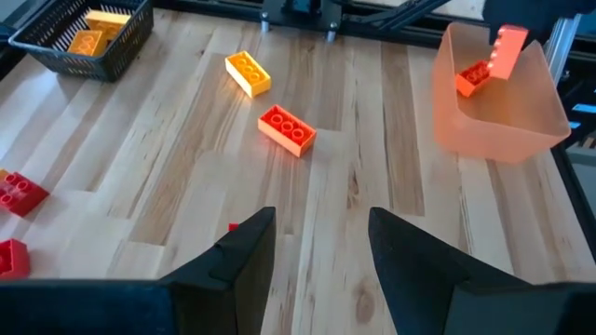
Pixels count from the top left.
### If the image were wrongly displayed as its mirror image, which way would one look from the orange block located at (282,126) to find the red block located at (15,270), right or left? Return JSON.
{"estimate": "right"}

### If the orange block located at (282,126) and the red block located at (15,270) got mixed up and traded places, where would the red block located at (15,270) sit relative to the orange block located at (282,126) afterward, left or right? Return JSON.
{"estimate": "right"}

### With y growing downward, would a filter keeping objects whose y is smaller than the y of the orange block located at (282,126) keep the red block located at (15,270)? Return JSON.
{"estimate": "no"}

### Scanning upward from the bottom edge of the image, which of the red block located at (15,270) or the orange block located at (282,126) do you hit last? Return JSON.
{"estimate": "the orange block"}

